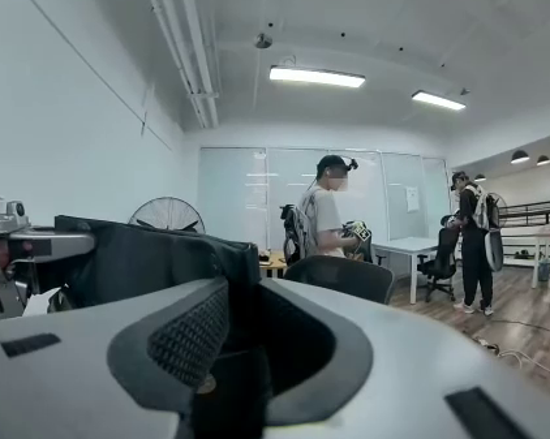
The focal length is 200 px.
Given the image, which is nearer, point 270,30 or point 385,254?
point 270,30

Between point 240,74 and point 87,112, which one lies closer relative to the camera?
point 87,112

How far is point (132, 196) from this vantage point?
152.7 centimetres

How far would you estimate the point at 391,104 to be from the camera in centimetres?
366.7

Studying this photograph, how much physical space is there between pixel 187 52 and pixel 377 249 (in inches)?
157.59

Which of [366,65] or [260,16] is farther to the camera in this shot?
[366,65]

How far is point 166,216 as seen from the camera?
174.7 centimetres

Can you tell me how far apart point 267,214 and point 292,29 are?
2924 mm

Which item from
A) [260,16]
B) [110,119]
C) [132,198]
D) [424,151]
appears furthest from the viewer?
[424,151]

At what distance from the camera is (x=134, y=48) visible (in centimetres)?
112.5

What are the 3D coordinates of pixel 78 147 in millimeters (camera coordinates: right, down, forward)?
(-1196, -402, 794)

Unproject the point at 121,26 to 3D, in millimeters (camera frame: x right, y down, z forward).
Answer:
(-1232, -1583, 839)

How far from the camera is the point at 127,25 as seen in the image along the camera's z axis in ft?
2.938

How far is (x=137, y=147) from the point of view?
5.065 feet

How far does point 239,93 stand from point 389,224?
382.2 centimetres

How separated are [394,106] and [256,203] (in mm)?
3779

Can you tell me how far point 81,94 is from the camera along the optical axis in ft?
2.298

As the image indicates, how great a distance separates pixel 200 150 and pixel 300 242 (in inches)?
102.78

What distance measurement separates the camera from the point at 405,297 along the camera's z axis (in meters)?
2.920

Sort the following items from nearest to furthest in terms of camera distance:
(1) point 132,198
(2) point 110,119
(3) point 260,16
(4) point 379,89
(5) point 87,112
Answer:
(5) point 87,112 → (2) point 110,119 → (1) point 132,198 → (3) point 260,16 → (4) point 379,89

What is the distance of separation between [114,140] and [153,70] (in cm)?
116.9

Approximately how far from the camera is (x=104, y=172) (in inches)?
43.14

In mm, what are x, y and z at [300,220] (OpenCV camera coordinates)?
(172, 10, 1348)
